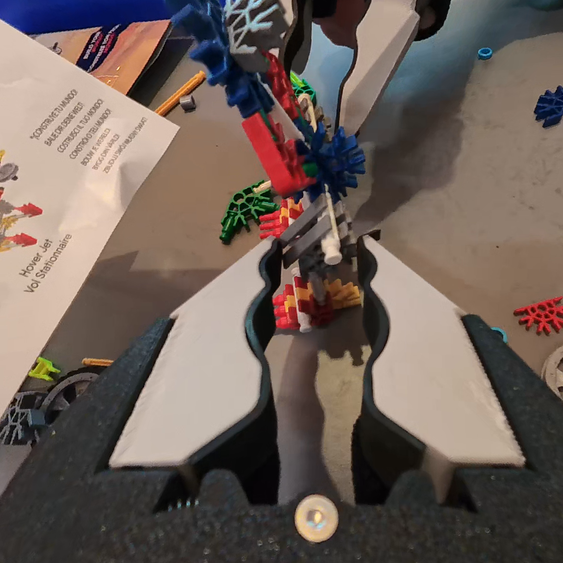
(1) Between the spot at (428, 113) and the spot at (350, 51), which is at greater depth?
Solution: the spot at (350, 51)
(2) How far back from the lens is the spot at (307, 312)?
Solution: approx. 6.6 inches
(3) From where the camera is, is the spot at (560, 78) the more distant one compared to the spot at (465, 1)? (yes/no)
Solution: no
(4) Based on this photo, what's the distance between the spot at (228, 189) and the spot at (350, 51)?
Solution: approx. 6.2 inches
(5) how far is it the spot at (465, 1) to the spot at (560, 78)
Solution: approx. 4.7 inches
